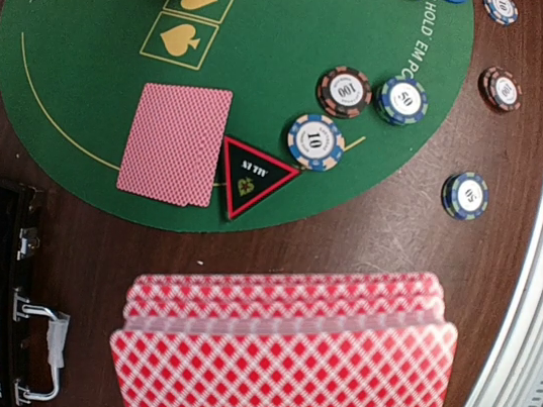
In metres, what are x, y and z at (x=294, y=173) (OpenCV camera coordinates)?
(0.017, -0.022, 0.246)

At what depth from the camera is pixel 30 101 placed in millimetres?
250

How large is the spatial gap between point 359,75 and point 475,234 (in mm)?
171

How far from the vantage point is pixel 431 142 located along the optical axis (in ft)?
0.858

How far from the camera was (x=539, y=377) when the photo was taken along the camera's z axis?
0.264 metres

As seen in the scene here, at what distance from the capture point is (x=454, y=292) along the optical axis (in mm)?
264

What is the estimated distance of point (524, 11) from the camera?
0.865 ft

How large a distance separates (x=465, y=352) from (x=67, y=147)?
40.5 cm

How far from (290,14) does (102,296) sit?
283 mm

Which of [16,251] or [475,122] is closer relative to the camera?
[16,251]

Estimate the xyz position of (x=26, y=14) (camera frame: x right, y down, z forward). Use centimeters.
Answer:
(-24.8, -19.5, 24.9)

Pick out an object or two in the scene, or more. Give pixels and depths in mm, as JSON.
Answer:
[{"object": "deck", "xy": [283, 375], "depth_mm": 52}]

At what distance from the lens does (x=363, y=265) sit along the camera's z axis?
0.261 m

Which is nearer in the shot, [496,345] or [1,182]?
[1,182]

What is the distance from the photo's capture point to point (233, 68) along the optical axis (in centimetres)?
25.4

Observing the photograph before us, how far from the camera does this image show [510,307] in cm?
26.5

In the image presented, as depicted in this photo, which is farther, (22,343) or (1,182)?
(22,343)

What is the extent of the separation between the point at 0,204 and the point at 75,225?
0.232 ft
